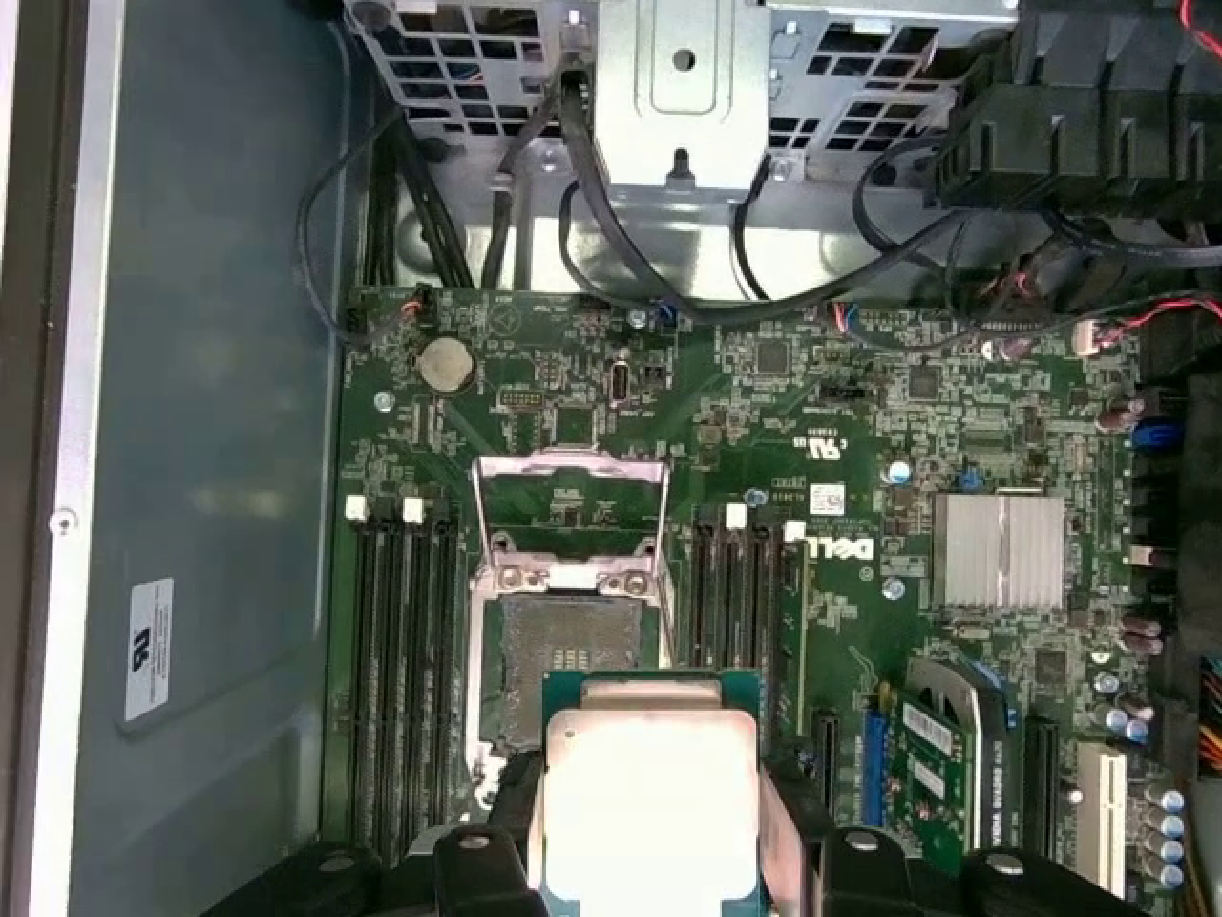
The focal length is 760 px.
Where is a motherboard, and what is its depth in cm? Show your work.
Position in the image: (575, 539)
Edge pixels: (333, 562), (1139, 616)
Span in pixels = sqrt((1139 - 333)^2 + (616 - 562)^2) = 808 px
Real span: about 30.6 cm
Distance from the camera = focal length * real span / span in pixels = 760 * 30.6 / 808 = 28.8 cm
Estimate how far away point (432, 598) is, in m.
0.282
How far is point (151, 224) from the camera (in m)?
0.159
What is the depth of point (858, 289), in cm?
29.5
